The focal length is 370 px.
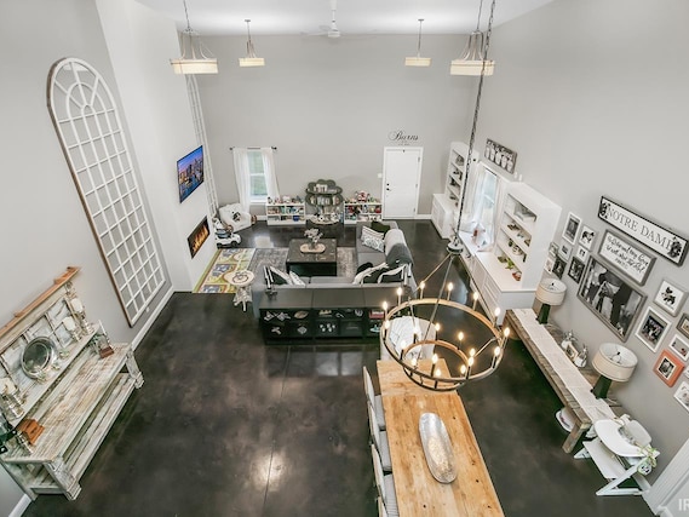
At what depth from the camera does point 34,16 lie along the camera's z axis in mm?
3828

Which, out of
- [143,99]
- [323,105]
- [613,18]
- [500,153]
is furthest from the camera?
[323,105]

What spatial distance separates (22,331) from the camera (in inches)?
143

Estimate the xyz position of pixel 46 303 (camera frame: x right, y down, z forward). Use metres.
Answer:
(-3.22, 0.48, 3.94)

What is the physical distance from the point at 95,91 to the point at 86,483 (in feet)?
15.6

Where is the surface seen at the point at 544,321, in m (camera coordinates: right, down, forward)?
(2.94, 0.93, 5.51)

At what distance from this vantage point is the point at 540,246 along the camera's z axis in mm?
5580

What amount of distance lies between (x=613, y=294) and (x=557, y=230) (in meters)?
1.34

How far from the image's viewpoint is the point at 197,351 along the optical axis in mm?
5821

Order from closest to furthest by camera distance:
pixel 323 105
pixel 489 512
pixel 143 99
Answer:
pixel 489 512, pixel 143 99, pixel 323 105

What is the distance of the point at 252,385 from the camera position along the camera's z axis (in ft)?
17.2

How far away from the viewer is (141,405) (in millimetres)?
4930

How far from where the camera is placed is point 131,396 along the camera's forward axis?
198 inches

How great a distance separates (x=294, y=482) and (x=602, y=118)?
17.9ft

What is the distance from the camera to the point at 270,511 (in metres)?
3.82

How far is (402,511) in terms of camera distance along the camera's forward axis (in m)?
3.03

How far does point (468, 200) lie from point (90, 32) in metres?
7.28

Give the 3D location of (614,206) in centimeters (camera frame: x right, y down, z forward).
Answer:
(305, -59, 424)

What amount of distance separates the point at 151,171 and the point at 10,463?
4.21 m

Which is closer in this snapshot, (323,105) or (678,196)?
(678,196)

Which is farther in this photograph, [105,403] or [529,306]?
[529,306]

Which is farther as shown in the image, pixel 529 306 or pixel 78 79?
pixel 529 306

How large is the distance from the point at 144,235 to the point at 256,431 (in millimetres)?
3702
